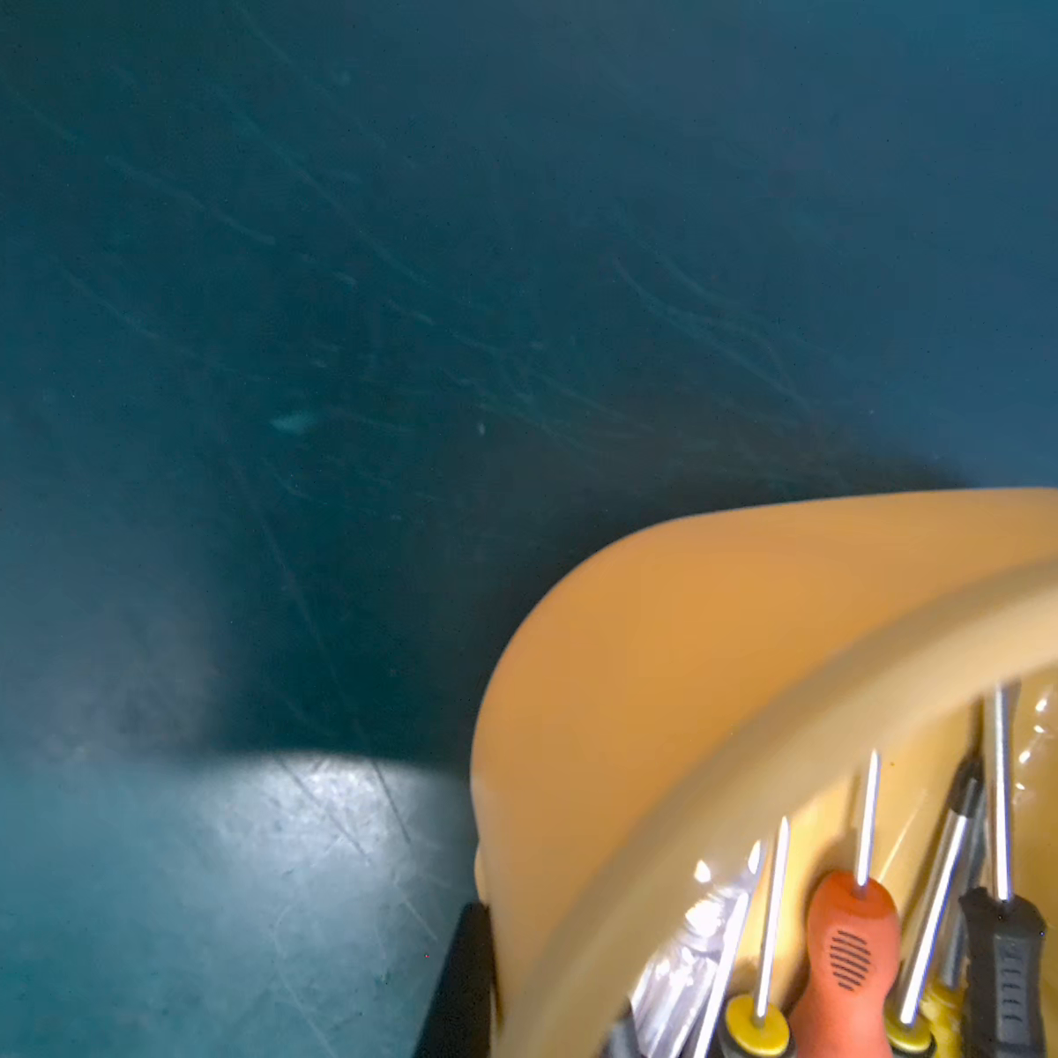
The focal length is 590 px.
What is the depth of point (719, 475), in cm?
10.4
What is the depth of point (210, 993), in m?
0.113
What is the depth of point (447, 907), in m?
0.121
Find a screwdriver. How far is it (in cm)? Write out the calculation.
Position in the image: (852, 923)
Opposite edges: (812, 901), (895, 909)
Apparent size = √((895 − 812)² + (909 − 901)²) = 83 px
True size ≈ 1.8 cm
Depth = focal length × true size / apparent size = 590 × 1.8 / 83 = 12.8 cm
